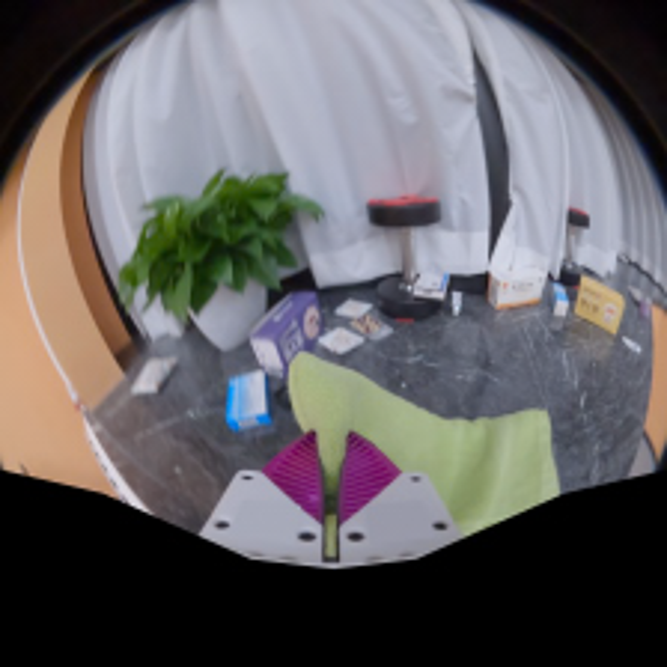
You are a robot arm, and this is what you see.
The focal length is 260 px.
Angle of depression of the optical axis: 34 deg
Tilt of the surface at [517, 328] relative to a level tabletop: 0 deg
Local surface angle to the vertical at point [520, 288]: 9 deg
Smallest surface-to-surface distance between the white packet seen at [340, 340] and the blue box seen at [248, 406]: 14 centimeters
